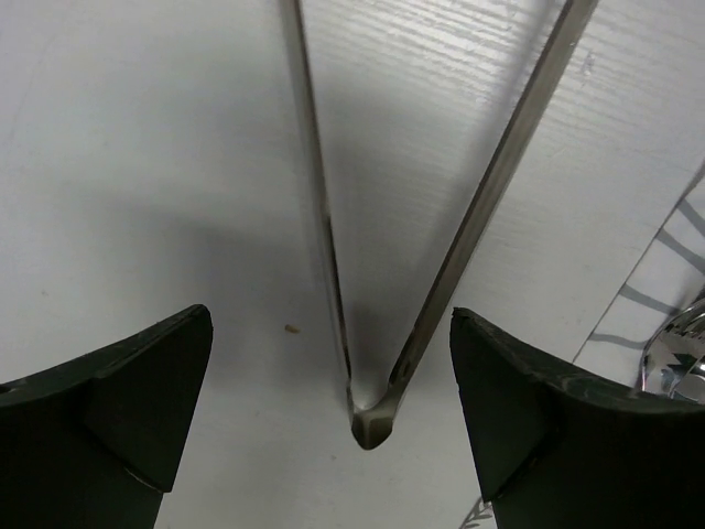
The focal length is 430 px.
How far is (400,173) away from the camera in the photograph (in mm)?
166

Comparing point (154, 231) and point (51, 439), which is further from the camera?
point (154, 231)

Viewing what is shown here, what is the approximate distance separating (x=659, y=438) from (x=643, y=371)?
6.62 inches

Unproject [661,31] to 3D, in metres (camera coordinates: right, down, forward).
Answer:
(0.104, -0.078, 0.141)

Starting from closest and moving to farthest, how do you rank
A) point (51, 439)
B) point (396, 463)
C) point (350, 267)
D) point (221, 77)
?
point (51, 439) < point (221, 77) < point (350, 267) < point (396, 463)

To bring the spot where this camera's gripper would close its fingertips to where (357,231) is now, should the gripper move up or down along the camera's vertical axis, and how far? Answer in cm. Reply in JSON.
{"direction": "up", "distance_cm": 3.2}

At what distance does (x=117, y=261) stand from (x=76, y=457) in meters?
0.130

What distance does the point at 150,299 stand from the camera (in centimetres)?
19.7

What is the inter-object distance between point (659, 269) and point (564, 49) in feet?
0.311

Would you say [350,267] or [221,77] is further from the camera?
[350,267]

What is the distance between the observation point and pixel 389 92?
15.4 cm

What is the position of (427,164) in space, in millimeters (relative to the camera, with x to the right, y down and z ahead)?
(32, -39, 163)

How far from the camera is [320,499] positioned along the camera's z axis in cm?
24.0

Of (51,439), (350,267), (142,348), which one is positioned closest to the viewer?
(51,439)

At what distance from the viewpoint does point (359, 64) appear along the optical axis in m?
0.151

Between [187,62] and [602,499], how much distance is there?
0.171 m

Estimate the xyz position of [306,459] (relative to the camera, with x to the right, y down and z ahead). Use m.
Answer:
(-0.020, 0.101, 0.229)

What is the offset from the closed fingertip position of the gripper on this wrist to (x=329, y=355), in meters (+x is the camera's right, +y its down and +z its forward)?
(-0.001, 0.024, 0.052)

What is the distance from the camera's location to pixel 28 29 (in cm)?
15.5

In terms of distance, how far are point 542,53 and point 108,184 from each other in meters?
0.171

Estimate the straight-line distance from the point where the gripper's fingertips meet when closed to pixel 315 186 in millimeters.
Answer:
53

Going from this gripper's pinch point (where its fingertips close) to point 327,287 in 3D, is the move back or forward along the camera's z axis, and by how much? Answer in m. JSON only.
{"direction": "forward", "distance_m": 0.038}

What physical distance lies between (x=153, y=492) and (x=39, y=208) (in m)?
0.139

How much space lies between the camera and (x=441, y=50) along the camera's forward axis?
0.148 m

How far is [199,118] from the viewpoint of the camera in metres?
0.163

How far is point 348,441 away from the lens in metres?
0.221

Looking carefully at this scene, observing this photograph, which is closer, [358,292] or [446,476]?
[358,292]
